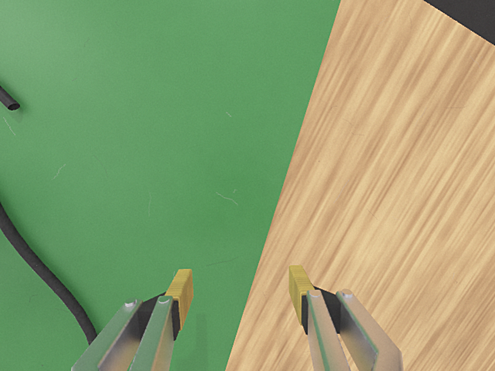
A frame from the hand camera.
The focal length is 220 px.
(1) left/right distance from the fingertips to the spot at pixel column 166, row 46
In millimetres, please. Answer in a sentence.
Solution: The lateral offset of the spot at pixel column 166, row 46 from the gripper fingertips is 49 millimetres to the left.
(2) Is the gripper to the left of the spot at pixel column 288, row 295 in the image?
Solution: Yep
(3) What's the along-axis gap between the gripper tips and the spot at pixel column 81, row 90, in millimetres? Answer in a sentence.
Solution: Moving straight along its axis, the tool tip reaches the level of the spot at pixel column 81, row 90 after 36 millimetres.
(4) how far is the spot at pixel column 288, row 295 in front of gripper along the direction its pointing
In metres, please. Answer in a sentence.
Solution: Along where the gripper points, the separation between its tips and the spot at pixel column 288, row 295 is 0.047 metres.
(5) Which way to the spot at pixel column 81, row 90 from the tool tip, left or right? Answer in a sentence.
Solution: From the hand's current position, the spot at pixel column 81, row 90 is to the left.
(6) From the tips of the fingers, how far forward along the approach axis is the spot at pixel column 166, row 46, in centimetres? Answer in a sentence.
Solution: Counting only the direction the gripper points, the spot at pixel column 166, row 46 is ahead of the jaw tips by 3.6 centimetres.
